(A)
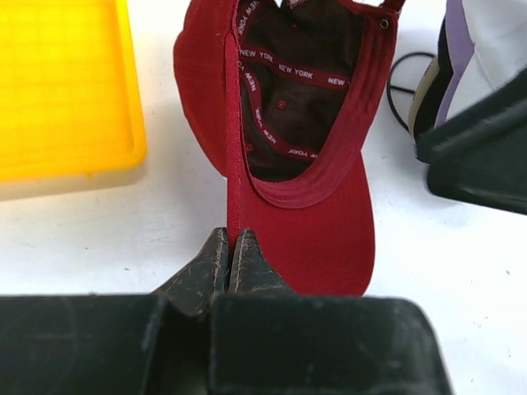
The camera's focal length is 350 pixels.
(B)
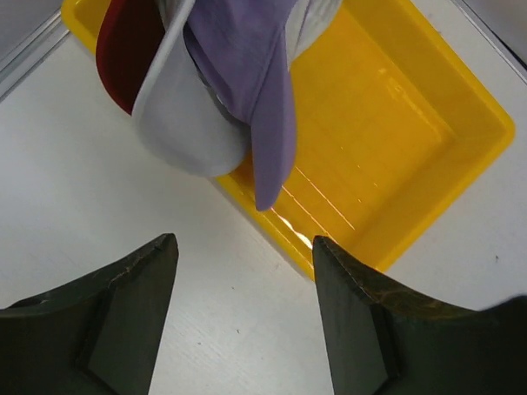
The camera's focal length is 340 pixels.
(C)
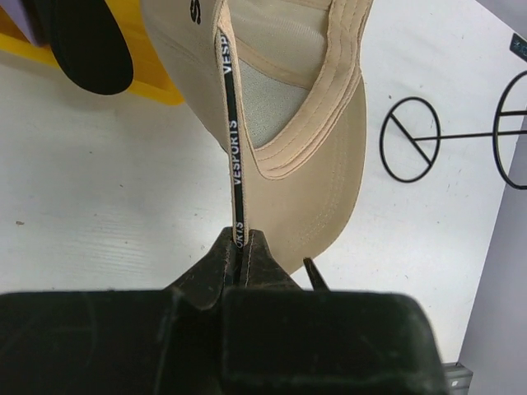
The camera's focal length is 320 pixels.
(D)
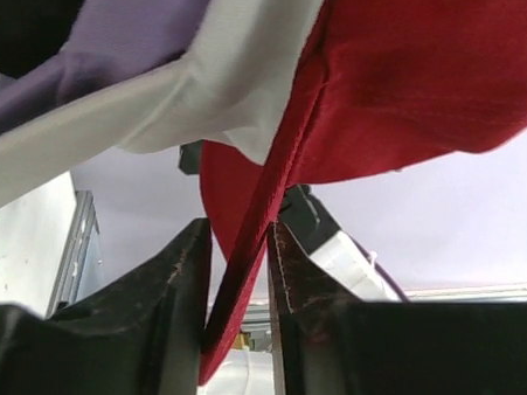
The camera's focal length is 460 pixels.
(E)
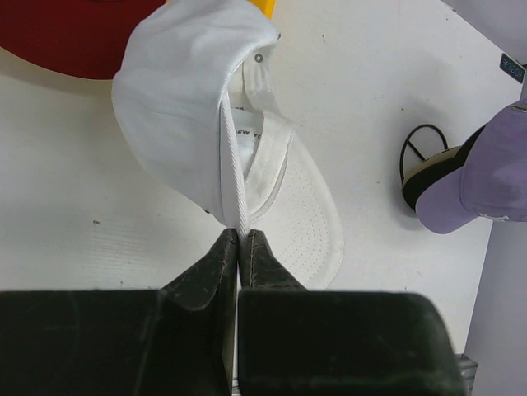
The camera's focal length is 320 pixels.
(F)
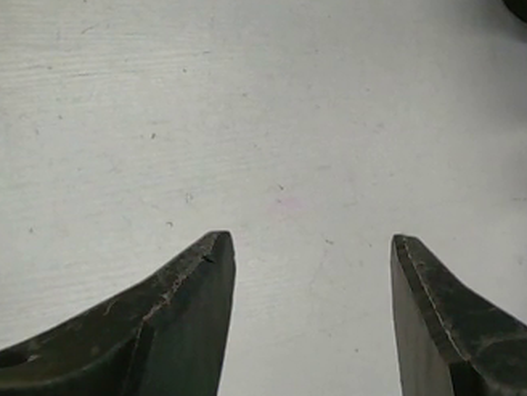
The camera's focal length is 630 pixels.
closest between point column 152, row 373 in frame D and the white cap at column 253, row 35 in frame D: Point column 152, row 373 in frame D.
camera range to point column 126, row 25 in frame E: 30.3 centimeters.
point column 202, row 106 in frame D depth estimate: 12.5 centimeters.
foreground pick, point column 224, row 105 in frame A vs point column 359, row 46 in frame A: Point column 224, row 105 in frame A.
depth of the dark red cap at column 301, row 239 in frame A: 23.3 centimeters.
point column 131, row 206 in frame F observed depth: 39.4 centimeters.
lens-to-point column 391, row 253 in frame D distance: 88.0 centimeters.
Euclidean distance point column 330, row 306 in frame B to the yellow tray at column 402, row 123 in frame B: 32.5 centimeters.
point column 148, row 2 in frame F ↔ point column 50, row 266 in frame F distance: 16.7 centimeters.
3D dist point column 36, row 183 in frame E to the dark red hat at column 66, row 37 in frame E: 15.4 centimeters.
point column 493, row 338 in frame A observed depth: 45.9 centimeters.
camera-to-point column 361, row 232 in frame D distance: 83.3 centimeters.
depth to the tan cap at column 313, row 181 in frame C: 24.5 centimeters.
